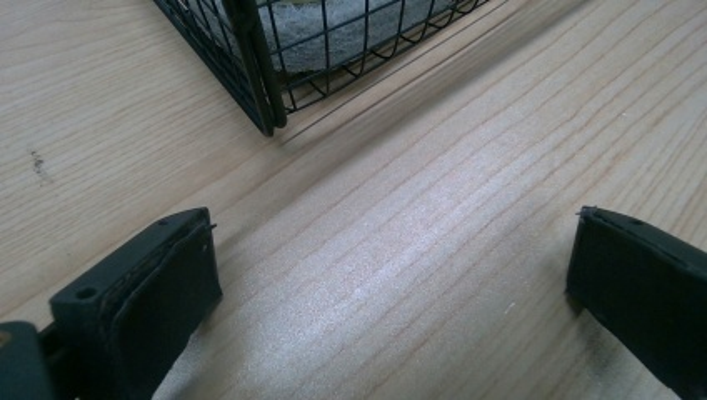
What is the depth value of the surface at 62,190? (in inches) 4.3in.
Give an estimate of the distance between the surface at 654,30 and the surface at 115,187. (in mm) 203mm.
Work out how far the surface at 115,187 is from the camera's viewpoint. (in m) 0.111m.
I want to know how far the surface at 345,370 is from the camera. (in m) 0.088m.
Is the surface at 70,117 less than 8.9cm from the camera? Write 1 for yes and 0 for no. 0
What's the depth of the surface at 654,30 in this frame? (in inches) 5.5in.
